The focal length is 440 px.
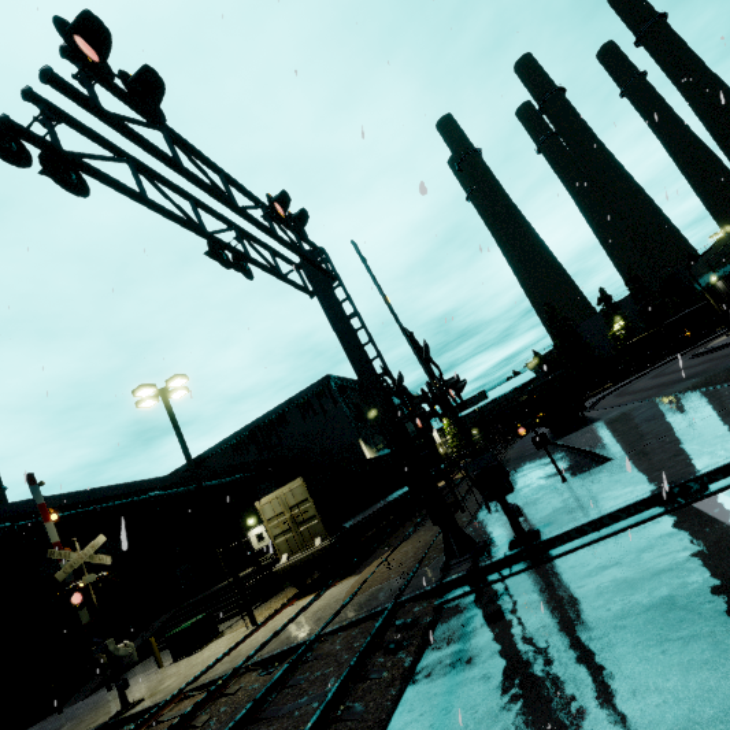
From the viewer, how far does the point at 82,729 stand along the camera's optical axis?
12501 millimetres

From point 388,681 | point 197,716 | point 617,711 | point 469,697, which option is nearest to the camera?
point 617,711

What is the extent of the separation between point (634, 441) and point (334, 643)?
10.9 metres

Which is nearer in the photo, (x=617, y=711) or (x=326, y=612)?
(x=617, y=711)

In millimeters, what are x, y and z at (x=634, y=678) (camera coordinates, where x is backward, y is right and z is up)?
(-3915, 2482, -2903)

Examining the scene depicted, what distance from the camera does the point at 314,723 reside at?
17.7ft

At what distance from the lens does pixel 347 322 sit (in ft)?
38.2

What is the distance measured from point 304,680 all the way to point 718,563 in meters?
6.87

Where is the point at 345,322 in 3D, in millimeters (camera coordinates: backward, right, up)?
(-11642, -522, 1073)

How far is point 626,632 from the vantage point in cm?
468

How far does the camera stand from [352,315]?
39.5 ft

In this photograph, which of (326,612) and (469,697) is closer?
(469,697)

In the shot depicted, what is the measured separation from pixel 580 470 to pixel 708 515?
10.2m

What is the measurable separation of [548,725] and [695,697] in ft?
4.07

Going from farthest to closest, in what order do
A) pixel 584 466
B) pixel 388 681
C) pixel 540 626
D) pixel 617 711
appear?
pixel 584 466, pixel 388 681, pixel 540 626, pixel 617 711

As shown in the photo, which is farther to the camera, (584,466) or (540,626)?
(584,466)

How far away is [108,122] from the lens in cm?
559

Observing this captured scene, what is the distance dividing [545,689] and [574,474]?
42.3 ft

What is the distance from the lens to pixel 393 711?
17.7 ft

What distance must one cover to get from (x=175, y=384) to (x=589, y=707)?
1710 centimetres

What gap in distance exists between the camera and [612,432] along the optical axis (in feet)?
60.8

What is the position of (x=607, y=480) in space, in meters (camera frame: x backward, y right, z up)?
(-10.71, 5.95, -2.87)

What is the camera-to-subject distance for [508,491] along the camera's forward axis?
9.24 meters
